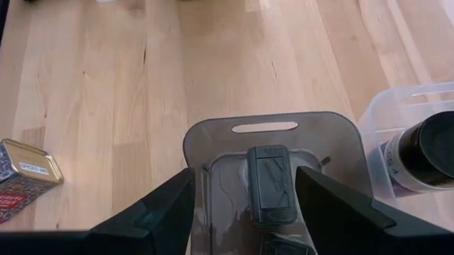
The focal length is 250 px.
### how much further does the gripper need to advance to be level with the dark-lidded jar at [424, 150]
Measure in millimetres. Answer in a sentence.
Counting only the direction the gripper points, the dark-lidded jar at [424, 150] is ahead of the jaw tips by 42 mm.

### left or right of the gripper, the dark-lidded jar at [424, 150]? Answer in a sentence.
Compared with the jaws, the dark-lidded jar at [424, 150] is off to the right.

